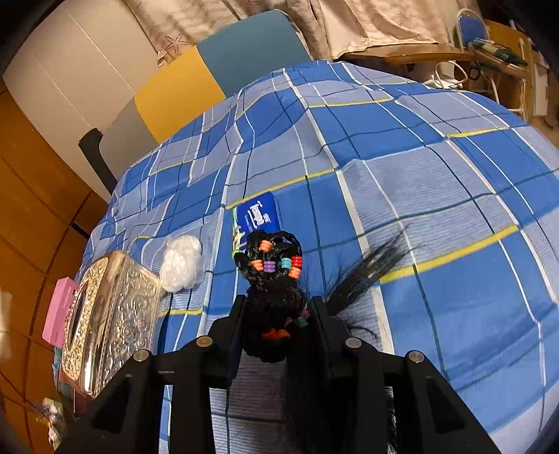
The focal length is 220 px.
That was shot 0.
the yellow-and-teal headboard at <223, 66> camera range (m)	0.610
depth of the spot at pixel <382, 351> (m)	0.128
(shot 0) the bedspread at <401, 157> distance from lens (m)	0.216
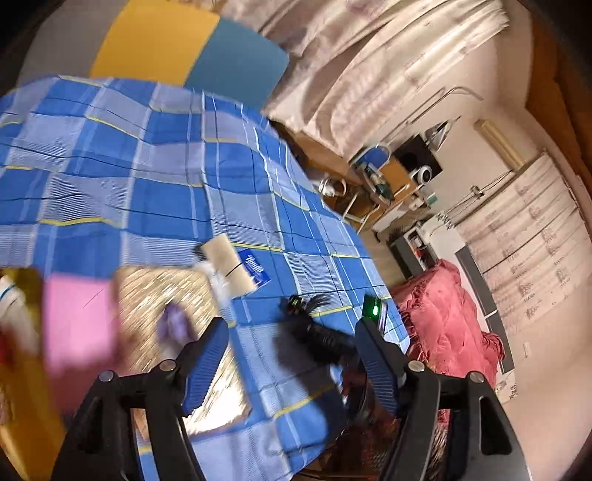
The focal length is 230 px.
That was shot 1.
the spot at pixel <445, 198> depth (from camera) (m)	2.397
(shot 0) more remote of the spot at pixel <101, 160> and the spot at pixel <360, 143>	spot at pixel <101, 160>
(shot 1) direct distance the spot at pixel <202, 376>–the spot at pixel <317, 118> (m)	1.385
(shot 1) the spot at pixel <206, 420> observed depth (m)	0.147
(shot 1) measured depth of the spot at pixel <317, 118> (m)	1.147
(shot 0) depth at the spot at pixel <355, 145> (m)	0.255
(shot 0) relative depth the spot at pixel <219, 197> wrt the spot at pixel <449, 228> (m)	0.185
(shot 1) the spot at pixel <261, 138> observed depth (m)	0.658
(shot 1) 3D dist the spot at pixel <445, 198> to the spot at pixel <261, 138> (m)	2.748
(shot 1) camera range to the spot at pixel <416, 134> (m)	1.792
